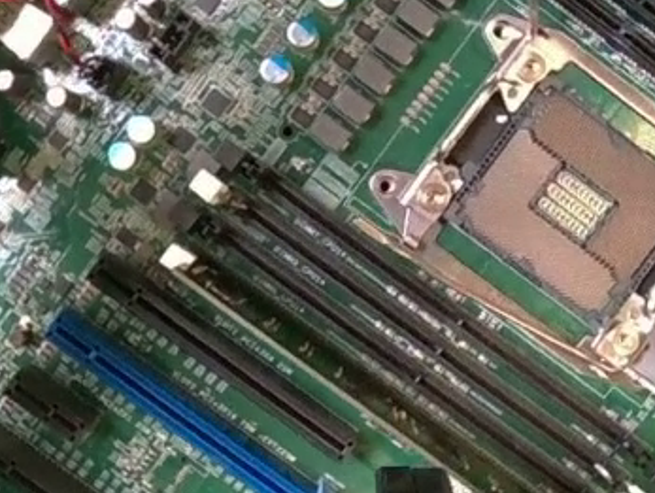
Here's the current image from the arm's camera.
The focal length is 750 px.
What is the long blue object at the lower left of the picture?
A blue expansion card slot
Distance, the bare processor socket at <571, 203> to point <150, 414>?
13.6 cm
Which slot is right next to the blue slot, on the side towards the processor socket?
A long black expansion slot
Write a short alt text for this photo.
A close-up of a green computer circuit board with slots, chips and a metal-framed socket.
